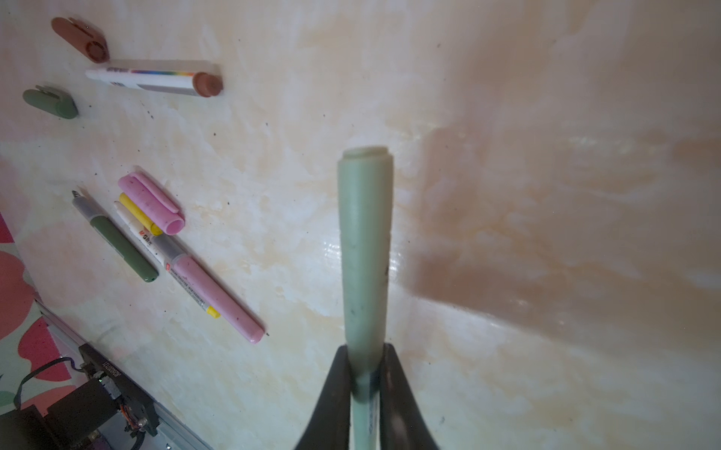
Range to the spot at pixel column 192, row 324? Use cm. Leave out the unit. 22.2
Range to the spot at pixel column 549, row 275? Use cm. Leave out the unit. 8.6
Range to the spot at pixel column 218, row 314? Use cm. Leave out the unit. 18.2
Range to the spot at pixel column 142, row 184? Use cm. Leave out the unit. 18.1
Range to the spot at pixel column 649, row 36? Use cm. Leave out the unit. 6.2
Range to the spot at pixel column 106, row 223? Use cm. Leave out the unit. 22.9
